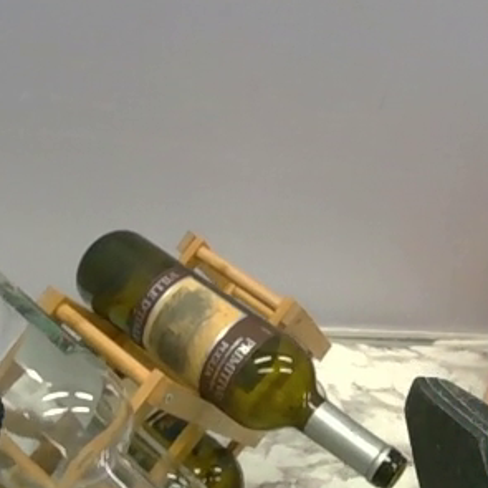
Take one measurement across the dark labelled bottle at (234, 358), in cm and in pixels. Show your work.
Actual size ≈ 29.5 cm
Opposite edges: (83, 255), (401, 473)
Apparent size = √((401 − 83)² + (473 − 255)²) = 386 px
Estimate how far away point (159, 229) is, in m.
0.85
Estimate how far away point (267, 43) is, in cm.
73.6
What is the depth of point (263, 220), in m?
0.87
